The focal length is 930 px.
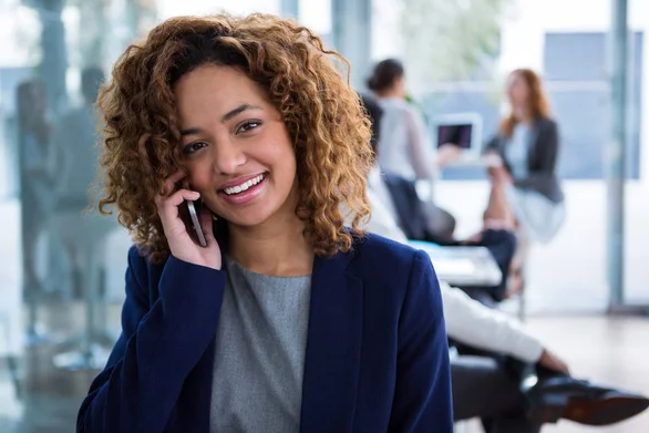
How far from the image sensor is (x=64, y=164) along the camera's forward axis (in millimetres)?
2892

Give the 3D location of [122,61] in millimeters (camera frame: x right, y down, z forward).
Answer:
(-323, -248, 1485)

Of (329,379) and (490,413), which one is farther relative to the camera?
(490,413)

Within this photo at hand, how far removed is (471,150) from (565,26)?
40.4 inches

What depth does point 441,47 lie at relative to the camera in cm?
634

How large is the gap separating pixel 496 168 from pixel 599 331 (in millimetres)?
1271

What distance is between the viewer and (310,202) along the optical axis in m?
1.53

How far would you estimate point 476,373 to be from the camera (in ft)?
6.94

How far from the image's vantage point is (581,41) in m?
6.14

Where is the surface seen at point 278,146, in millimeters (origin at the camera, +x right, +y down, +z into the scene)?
(-73, -110, 1466)

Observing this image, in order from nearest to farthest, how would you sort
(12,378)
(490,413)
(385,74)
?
(490,413) < (12,378) < (385,74)

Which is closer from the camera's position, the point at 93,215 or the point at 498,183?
the point at 93,215

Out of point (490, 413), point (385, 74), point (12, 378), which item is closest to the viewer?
point (490, 413)

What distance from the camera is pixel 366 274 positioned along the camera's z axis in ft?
4.91

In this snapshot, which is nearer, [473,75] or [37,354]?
[37,354]

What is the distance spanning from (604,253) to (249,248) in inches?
200

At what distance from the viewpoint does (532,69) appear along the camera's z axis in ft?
19.8

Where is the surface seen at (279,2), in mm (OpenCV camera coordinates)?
(-278, -1325, 5755)

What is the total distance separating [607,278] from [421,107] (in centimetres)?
170

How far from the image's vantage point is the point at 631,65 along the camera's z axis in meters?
6.04

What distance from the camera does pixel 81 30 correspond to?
9.56ft

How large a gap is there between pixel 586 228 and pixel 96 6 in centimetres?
419

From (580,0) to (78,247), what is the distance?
4310 mm
